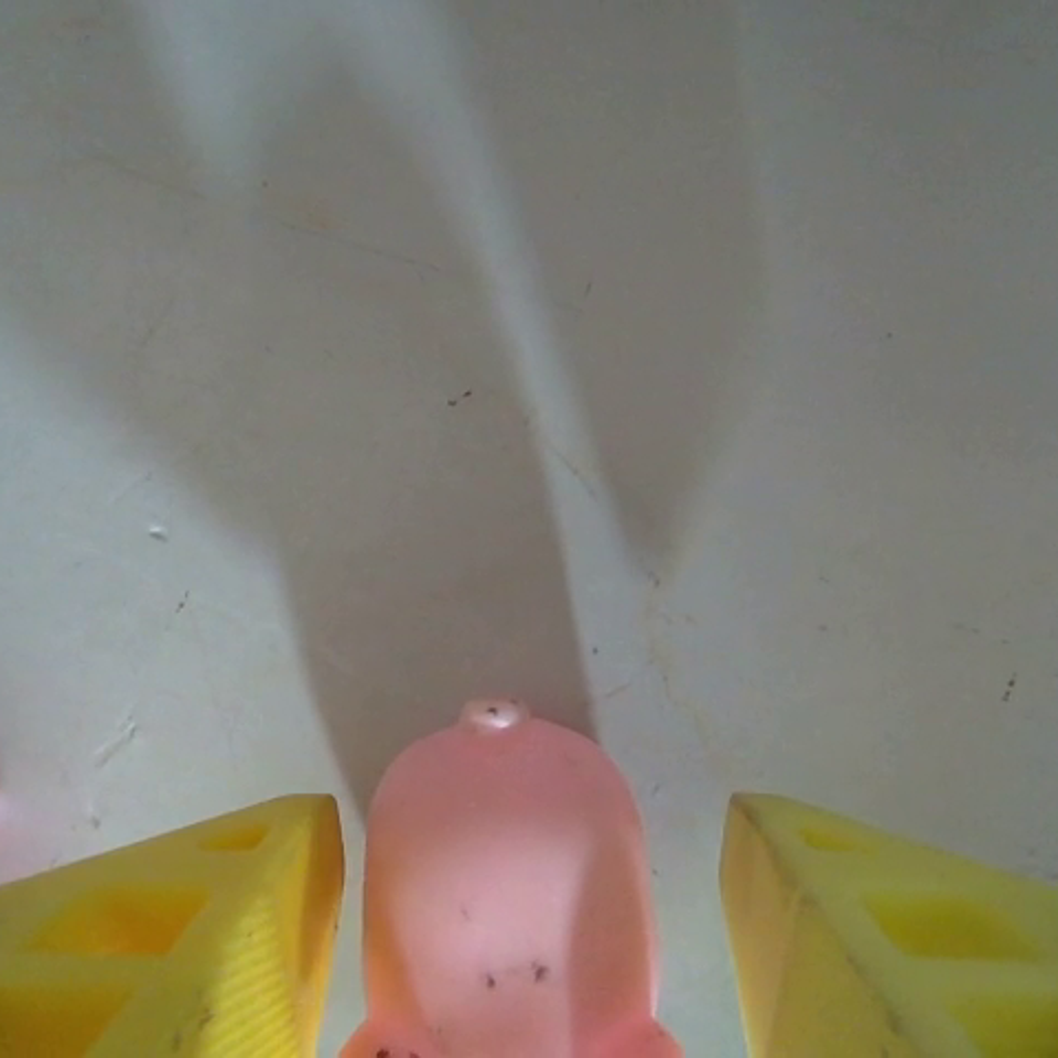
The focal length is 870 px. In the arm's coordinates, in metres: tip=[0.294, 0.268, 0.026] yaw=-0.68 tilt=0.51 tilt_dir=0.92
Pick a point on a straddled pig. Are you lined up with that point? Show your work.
Straddled pig: at (505, 904)
Going straight down, the gripper lands at: (535, 838)
Offset right in the picture ≈ -0.002 m
Offset up in the picture ≈ -0.002 m
Picture right, in the arm's axes = (cos(yaw), sin(yaw)) = (cos(-0.68), sin(-0.68)) = (0.778, -0.629)
Picture up, in the arm's axes = (-sin(yaw), cos(yaw)) = (0.629, 0.778)
Move = offset right × picture right + offset up × picture up = -0.002 × (0.778, -0.629) + (-0.002) × (0.629, 0.778) = (-0.003, 0.000) m
New position = tip + move = (0.294, 0.268) + (-0.003, 0.000) = (0.291, 0.268) m
Length of the move = √((-0.003)² + 0.000²) = 0.003 m
Lined up (within 0.02 m)? 0.003 < 0.02, so yes
